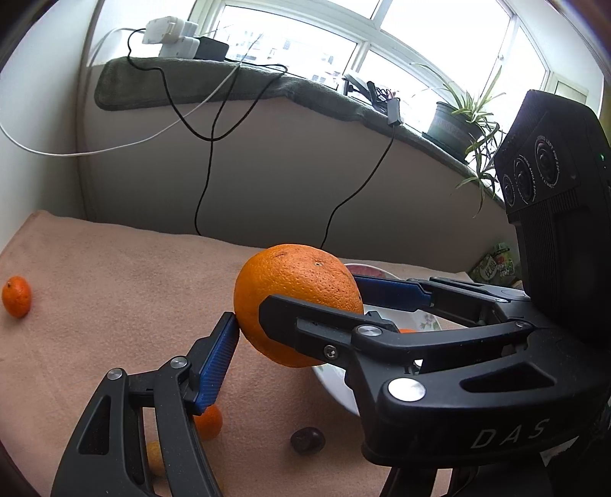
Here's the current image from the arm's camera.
**Question:** From the camera's viewpoint, is the spot at (336,320) closer in than the spot at (440,128)? True or false?
**Answer:** True

**Question:** how far is it the spot at (336,320) to the spot at (171,157)
**Answer:** 35.4 cm

**Question:** Give the depth of the spot at (171,157) relative to the camera.
**Answer:** 30.2 cm

